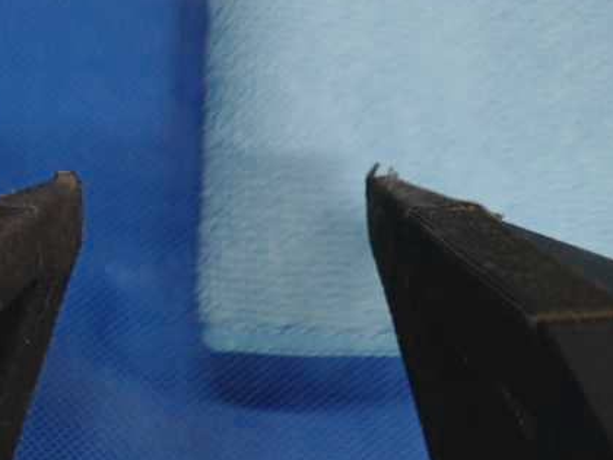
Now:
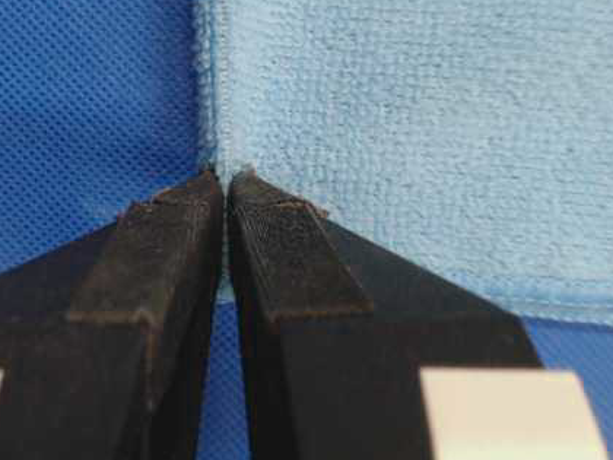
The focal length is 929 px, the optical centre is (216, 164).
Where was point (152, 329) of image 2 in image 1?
on the gripper
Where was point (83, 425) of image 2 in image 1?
on the gripper
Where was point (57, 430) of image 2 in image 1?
on the gripper
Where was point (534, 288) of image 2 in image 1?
hidden
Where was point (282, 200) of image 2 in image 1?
on the gripper
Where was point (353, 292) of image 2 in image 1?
on the gripper
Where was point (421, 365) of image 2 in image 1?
on the gripper
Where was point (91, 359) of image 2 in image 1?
on the gripper
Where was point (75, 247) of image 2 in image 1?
on the gripper
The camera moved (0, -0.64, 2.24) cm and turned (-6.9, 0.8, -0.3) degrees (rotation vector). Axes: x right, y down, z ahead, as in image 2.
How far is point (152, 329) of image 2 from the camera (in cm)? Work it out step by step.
Match in image 1: it moves with the camera, so can't triangulate
Estimated depth ≈ 8.6 cm
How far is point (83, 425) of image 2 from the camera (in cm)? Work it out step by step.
Match in image 1: it moves with the camera, so can't triangulate
Estimated depth ≈ 7.2 cm
